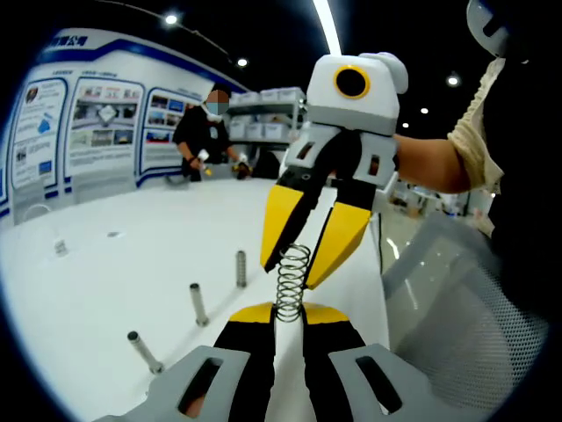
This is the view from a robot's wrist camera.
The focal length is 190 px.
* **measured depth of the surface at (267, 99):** 2.293 meters.
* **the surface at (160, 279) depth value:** 0.237 meters.
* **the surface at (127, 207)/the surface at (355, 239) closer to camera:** The surface at (355, 239).
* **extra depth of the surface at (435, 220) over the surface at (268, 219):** 0.150 meters.
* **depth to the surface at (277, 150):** 2.877 meters.
